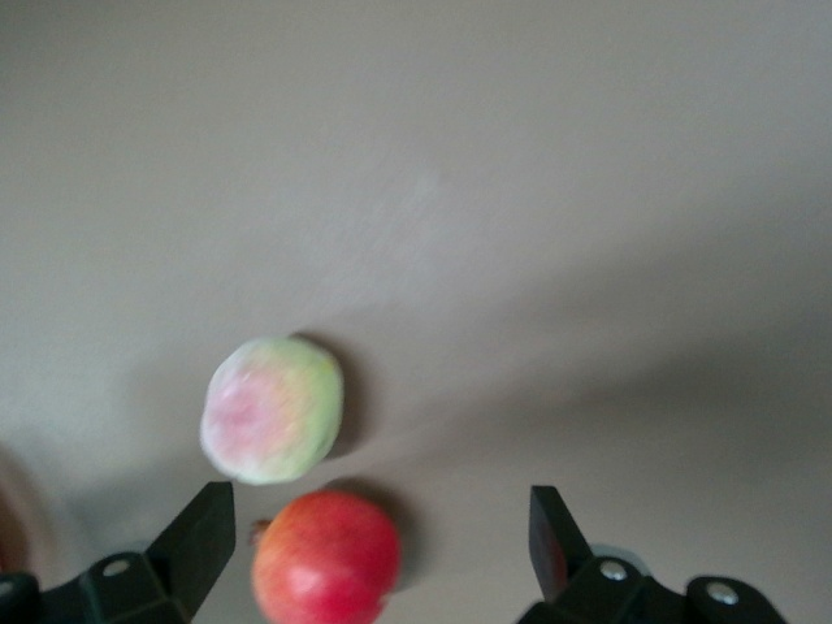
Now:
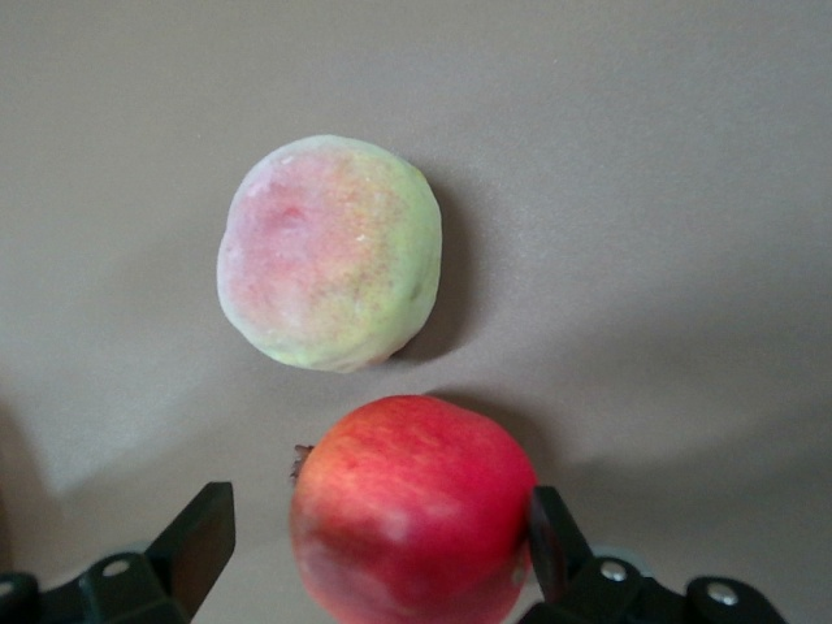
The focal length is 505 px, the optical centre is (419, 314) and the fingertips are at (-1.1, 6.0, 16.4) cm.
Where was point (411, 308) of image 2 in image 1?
[322, 451]
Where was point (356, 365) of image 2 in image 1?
[291, 480]
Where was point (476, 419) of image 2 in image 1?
[366, 511]
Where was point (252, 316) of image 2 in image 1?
[227, 463]
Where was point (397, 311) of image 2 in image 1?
[312, 456]
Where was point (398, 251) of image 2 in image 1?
[312, 428]
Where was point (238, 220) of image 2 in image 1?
[215, 410]
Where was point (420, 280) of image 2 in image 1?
[327, 434]
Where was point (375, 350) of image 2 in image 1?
[300, 475]
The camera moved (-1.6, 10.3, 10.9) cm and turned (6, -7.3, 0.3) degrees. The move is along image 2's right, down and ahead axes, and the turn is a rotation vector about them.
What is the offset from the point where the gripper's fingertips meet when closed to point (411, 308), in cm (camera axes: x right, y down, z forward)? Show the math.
Same point in image 1: (322, 451)
Lens distortion: small
Without the rotation = (322, 451) rotated by (-6, 7.3, -0.3) degrees = (386, 507)
Shift in y = 507 - 308 = 199 px
Pixels from centre = 507 - 314 = 193 px
Depth = (focal length · move down - pixels from centre · move ahead) / shift = (505 · 10.3 - 193 · 10.9) / 199 = (5201.5 - 2103.7) / 199 = 3097.8 / 199 = 15.6 cm
Right of the camera = (x - centre x) · depth / focal length = (411 - 419) · 15.6 / 505 = -0.2 cm
Down from the camera = (y - centre y) · depth / focal length = (308 - 314) · 15.6 / 505 = -0.2 cm
From the fingertips = (right, down, depth) - fingertips = (-0.2, -0.2, 15.6) - (-1.1, 6.0, 16.4) = (0.9, -6.2, -0.8) cm
Would closing now pinch that exact spot? no
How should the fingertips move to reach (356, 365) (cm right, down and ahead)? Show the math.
Same point in image 1: (291, 480)
Lens distortion: small
Without the rotation = (291, 480) rotated by (-6, 7.3, -0.3) degrees = (355, 537)
Shift in y = 537 - 365 = 172 px
Pixels from centre = 537 - 314 = 223 px
Depth = (focal length · move down - pixels from centre · move ahead) / shift = (505 · 10.3 - 223 · 10.9) / 172 = (5201.5 - 2430.7) / 172 = 2770.8 / 172 = 16.1 cm
Right of the camera = (x - centre x) · depth / focal length = (356 - 419) · 16.1 / 505 = -2.0 cm
Down from the camera = (y - centre y) · depth / focal length = (365 - 314) · 16.1 / 505 = 1.6 cm
From the fingertips = (right, down, depth) - fingertips = (-2.0, 1.6, 16.1) - (-1.1, 6.0, 16.4) = (-0.9, -4.4, -0.3) cm
Would closing now pinch that exact spot? no
